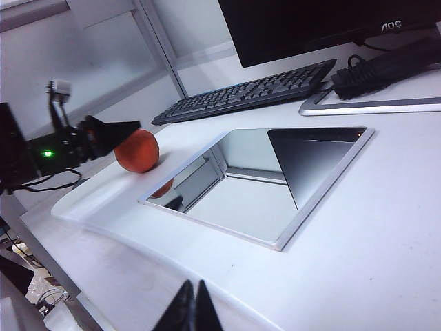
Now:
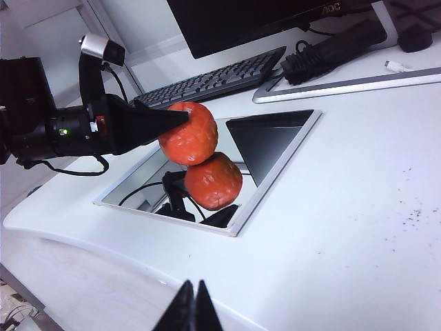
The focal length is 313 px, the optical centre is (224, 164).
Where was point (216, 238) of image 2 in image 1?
[260, 250]
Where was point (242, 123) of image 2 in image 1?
[286, 134]
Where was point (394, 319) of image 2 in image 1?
out of view
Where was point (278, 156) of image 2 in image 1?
[327, 173]
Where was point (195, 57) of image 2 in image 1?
[243, 65]
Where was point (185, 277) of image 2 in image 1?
[227, 286]
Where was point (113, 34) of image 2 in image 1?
[163, 39]
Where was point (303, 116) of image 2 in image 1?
[354, 132]
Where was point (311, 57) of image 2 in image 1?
[364, 72]
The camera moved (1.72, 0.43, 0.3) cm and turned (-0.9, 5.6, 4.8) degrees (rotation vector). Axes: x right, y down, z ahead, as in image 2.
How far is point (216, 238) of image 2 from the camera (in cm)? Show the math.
In image 1: (260, 250)
Lens distortion: small
Without the rotation = (260, 250) rotated by (0.9, -5.6, -4.8) degrees = (236, 242)
Parallax in x = 236 - 216 = 20 px
Pixels from centre = 236 - 224 = 12 px
Depth = (focal length × move right - pixels from centre × move ahead) / parallax = (313 × 1.72 - 12 × 0.3) / 20 = (538.36 - 3.6) / 20 = 534.76 / 20 = 26.7 cm
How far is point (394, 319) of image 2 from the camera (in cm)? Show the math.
In image 1: out of view, so can't triangulate
Estimated depth ≈ 16.2 cm
